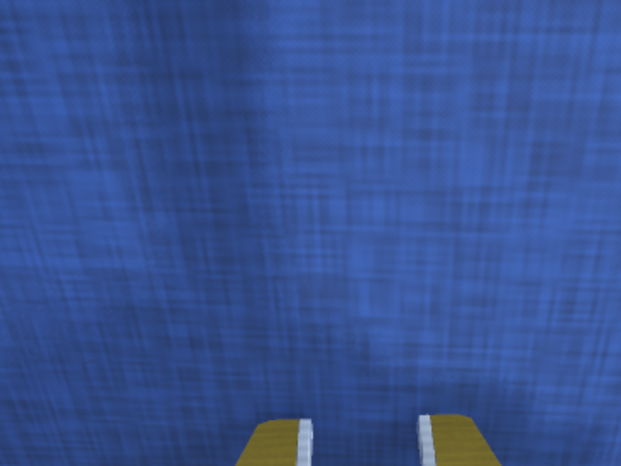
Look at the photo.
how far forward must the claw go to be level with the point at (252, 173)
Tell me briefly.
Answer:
0.9 centimeters more.
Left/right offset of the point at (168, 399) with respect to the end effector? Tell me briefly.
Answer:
It comes to 3.5 centimeters to the left.
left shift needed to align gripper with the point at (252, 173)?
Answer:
yes
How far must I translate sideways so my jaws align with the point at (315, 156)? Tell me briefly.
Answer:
0.6 centimeters to the left, more or less.
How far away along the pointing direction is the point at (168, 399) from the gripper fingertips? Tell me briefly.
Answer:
0.5 centimeters or so.
